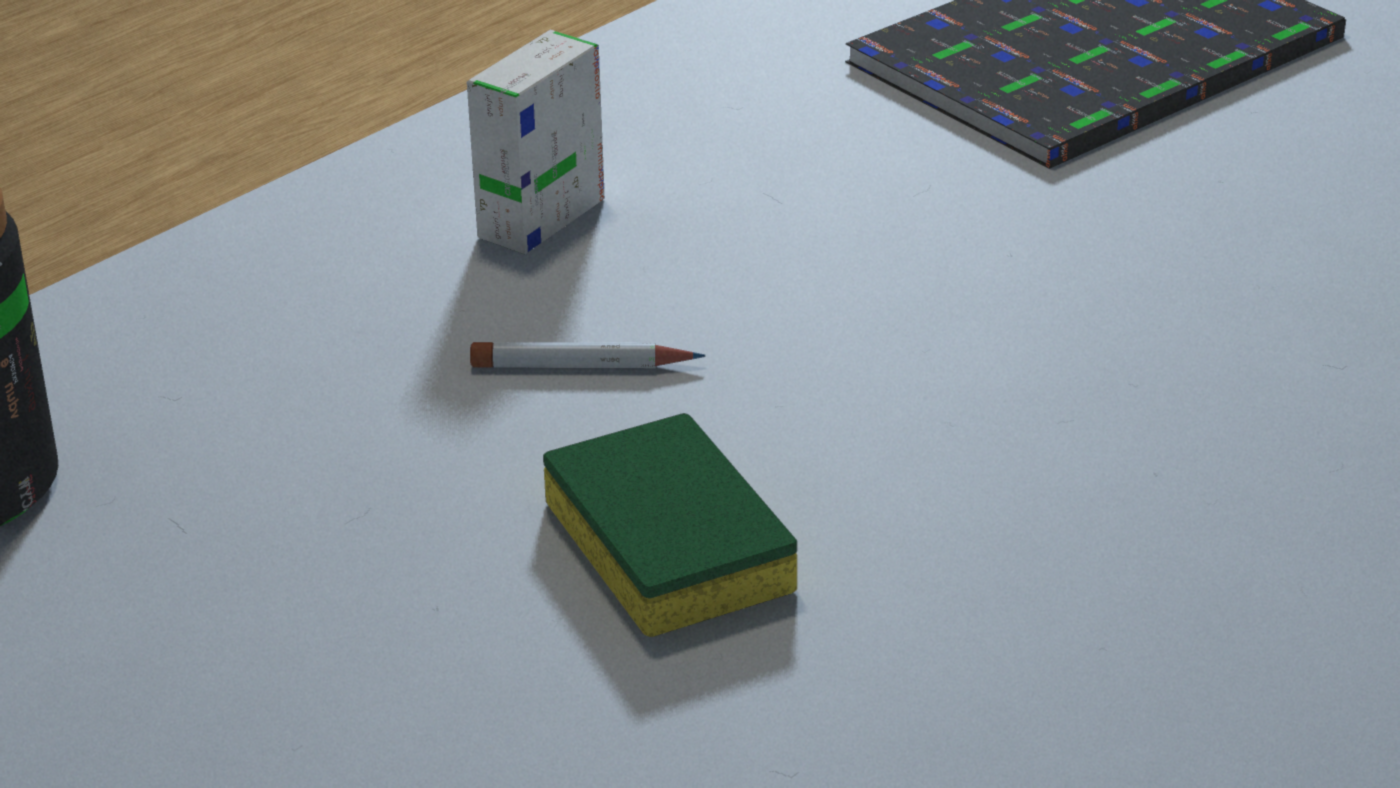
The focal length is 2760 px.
Operator: So is the box at column 536, row 140 further from the camera than 2.1 m, would you say?
Robot: no
Operator: Is the sponge at column 670, row 524 less than 2 m out from the lens?
Robot: yes
Operator: Which is nearer in depth, the marker at column 575, row 355 or the spot at column 989, row 63?
Robot: the marker at column 575, row 355
Operator: How far does the book at column 1084, row 62 lie from the point of view of this shot in meters?
Robot: approx. 1.49 m
Operator: Need to know the nearer one: the spot at column 692, row 555 or the spot at column 578, row 18.
Robot: the spot at column 692, row 555
Operator: Any idea how far the spot at column 2, row 239 is from the book at column 1084, row 62 in meters?
Robot: approx. 0.62 m
